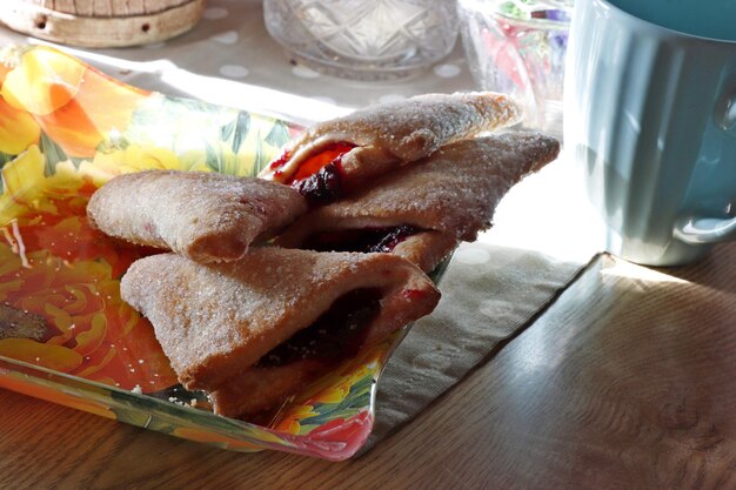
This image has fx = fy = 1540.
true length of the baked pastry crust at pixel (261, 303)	10.8 cm
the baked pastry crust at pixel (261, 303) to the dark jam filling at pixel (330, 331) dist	2.8 cm
